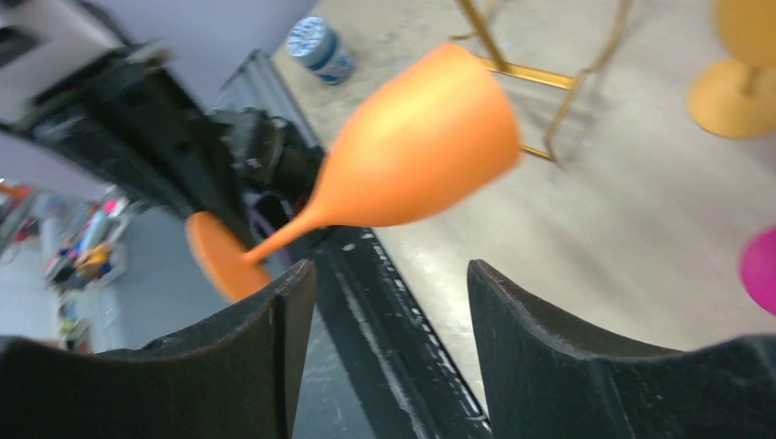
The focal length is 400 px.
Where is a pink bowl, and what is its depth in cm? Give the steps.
Position in the image: (758, 255)
Endpoints: (757, 234), (757, 304)
Span in pixels = 304 - 234 = 70 px
Physical span ≈ 5.2 cm
Depth = focal length * physical span / span in pixels = 400 * 5.2 / 70 = 29.7 cm
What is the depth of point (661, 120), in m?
0.348
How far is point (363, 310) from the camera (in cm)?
45.5
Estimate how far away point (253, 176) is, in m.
0.430
